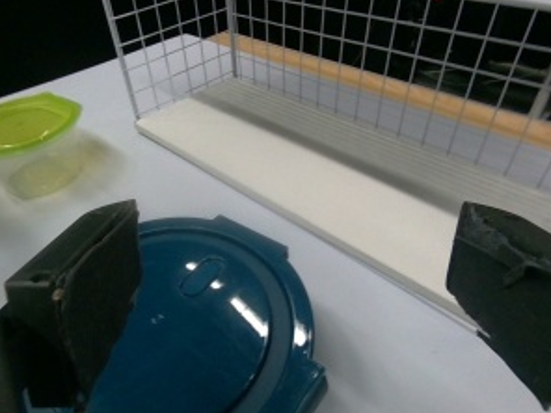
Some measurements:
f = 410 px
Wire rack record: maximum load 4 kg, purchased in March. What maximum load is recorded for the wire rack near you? 4 kg
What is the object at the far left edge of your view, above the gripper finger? A clear container with a green lid
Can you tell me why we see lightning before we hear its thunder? Light travels much faster than sound, so the flash reaches us first.
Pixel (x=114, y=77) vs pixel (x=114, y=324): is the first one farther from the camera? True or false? True
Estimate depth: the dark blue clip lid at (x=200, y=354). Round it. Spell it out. Eighteen centimetres
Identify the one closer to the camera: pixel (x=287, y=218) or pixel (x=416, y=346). Pixel (x=416, y=346)
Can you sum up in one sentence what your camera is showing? Two dark gripper fingers are over a white table holding lidded containers and a white wire rack with a pale base.
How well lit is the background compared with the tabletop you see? The background is very dark, while the tabletop is much brighter.
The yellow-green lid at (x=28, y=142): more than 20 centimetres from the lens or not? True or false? True
